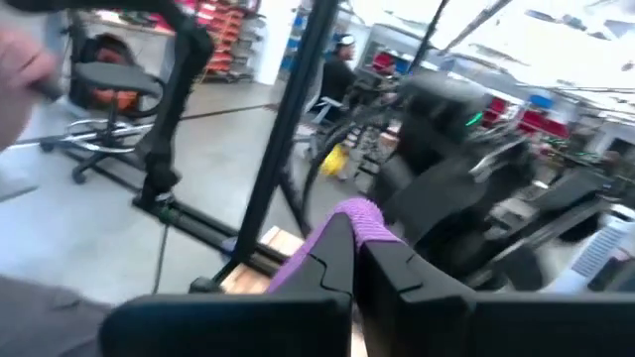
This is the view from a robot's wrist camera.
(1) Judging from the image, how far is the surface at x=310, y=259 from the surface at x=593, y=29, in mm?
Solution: 5678
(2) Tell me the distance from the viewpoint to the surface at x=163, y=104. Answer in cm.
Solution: 65.7
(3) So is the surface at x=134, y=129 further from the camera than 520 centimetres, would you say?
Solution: Nope.
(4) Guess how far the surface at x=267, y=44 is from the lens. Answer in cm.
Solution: 530.9
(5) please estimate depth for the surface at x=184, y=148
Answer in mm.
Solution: 2686
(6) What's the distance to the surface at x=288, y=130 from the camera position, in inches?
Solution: 22.4
